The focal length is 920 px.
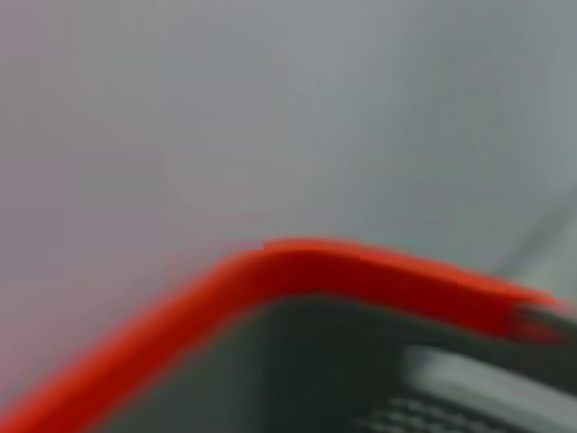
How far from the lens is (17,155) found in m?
0.338

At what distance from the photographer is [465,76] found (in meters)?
0.565

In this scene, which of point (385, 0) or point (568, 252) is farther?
point (568, 252)

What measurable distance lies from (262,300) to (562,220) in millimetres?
388

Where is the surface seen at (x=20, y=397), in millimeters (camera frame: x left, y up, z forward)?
(103, -70, 367)

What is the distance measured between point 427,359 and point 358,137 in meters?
0.148

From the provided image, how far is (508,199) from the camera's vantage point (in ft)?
2.142

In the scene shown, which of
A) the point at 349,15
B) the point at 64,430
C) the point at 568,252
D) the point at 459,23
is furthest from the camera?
the point at 568,252

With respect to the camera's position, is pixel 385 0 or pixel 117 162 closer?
pixel 117 162

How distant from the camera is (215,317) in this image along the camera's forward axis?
38.6 centimetres

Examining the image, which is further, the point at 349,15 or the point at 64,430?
the point at 349,15

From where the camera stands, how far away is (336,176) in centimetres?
49.0

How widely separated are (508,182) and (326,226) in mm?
206

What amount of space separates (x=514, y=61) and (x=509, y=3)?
41 mm

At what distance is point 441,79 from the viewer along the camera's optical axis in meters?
0.546

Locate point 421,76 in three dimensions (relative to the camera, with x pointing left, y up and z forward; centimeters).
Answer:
(-7.7, 8.1, 52.8)

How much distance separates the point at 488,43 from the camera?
57.7cm

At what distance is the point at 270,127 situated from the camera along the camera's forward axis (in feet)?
1.437

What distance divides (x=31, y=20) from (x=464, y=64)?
304 millimetres

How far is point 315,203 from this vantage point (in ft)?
1.575

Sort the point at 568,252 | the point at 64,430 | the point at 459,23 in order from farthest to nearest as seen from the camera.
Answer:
the point at 568,252 → the point at 459,23 → the point at 64,430

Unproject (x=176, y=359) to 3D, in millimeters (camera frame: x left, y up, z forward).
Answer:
(45, -58, 376)

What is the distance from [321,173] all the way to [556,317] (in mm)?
177
